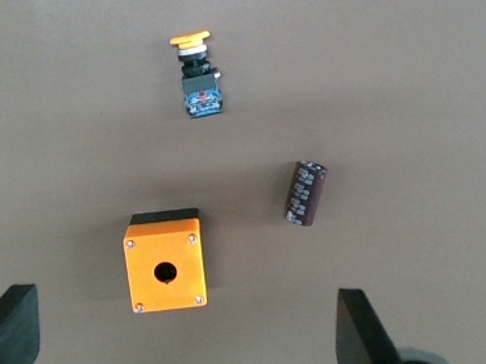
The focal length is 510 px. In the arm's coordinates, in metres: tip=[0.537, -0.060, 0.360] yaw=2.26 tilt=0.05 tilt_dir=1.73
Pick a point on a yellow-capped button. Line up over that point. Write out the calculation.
Yellow-capped button: pixel (198, 77)
Spot straight below the gripper: (195, 123)
Offset right in the image ~ 0.004 m
Offset up in the image ~ 0.050 m
Image right, in the arm's axes = (cos(yaw), sin(yaw)) = (cos(2.26), sin(2.26)) = (-0.636, 0.772)
Image up, in the arm's axes = (-sin(yaw), cos(yaw)) = (-0.772, -0.636)
Move = offset right * image right + offset up * image up = 0.004 * (-0.636, 0.772) + 0.050 * (-0.772, -0.636) = (-0.041, -0.029) m
Goal = tip + move = (0.537, -0.060) + (-0.041, -0.029) = (0.496, -0.089) m
Distance to move = sqrt((-0.041)**2 + (-0.029)**2) = 0.050 m
Lined up before moving (within 0.02 m)? 0.050 >= 0.02, so no
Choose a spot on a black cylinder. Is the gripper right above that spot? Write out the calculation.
Black cylinder: pixel (304, 194)
Spot straight below the gripper: (195, 123)
Offset right in the image ~ 0.109 m
Offset up in the image ~ -0.070 m
Image right, in the arm's axes = (cos(yaw), sin(yaw)) = (cos(2.26), sin(2.26)) = (-0.636, 0.772)
Image up, in the arm's axes = (-sin(yaw), cos(yaw)) = (-0.772, -0.636)
Move = offset right * image right + offset up * image up = 0.109 * (-0.636, 0.772) + (-0.070) * (-0.772, -0.636) = (-0.015, 0.129) m
Goal = tip + move = (0.537, -0.060) + (-0.015, 0.129) = (0.522, 0.069) m
Distance to move = sqrt((-0.015)**2 + 0.129**2) = 0.130 m
Lined up (within 0.02 m)? 0.130 >= 0.02, so no
